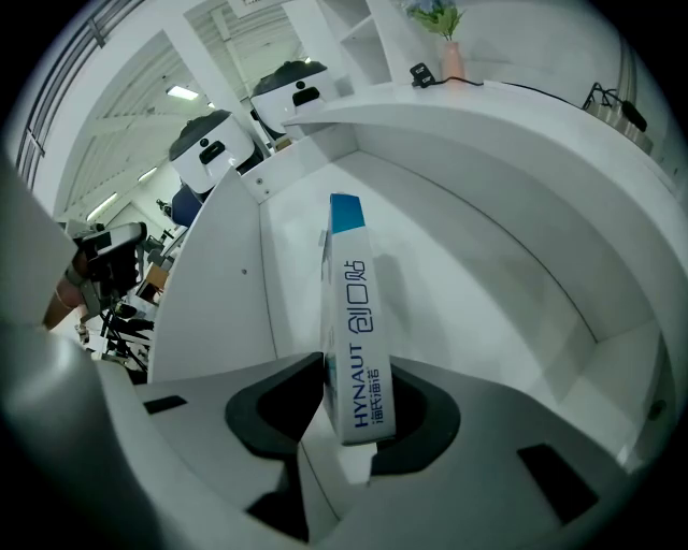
> Need the closer of the point at (x=476, y=245) and the point at (x=197, y=298) to the camera.
the point at (x=197, y=298)
> What is the true 3D distance from the point at (x=471, y=161) to the point at (x=344, y=188) in m?
~0.195 metres
> Estimate how far from the lens the open drawer near (x=214, y=279) is. [m]
~0.124 metres
> Can you see the small box?
yes
